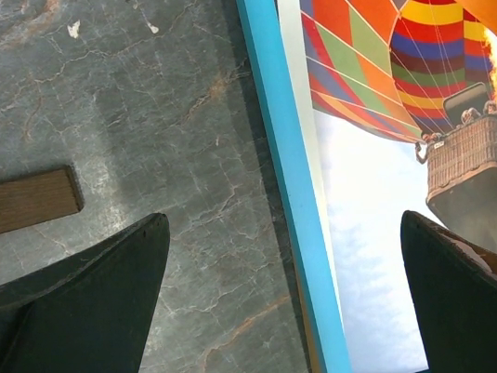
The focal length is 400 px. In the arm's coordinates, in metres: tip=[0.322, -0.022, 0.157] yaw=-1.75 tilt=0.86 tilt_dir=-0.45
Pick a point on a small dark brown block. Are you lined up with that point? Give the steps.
Small dark brown block: at (4, 206)
Going straight down, the gripper lands at: (224, 183)
Gap right in the image ≈ -0.134 m
Gap up in the image ≈ -0.008 m
Image right, in the arm's axes = (cos(yaw), sin(yaw)) = (cos(-1.75), sin(-1.75)) = (-0.178, -0.984)
Image up, in the arm's axes = (-sin(yaw), cos(yaw)) = (0.984, -0.178)
Move = gap right × image right + gap up × image up = -0.134 × (-0.178, -0.984) + (-0.008) × (0.984, -0.178) = (0.016, 0.133) m
New position = tip + move = (0.322, -0.022) + (0.016, 0.133) = (0.338, 0.111) m
Length of the move = √(0.016² + 0.133²) = 0.134 m
Lined up (within 0.02 m)? 0.134 ≥ 0.02, so no
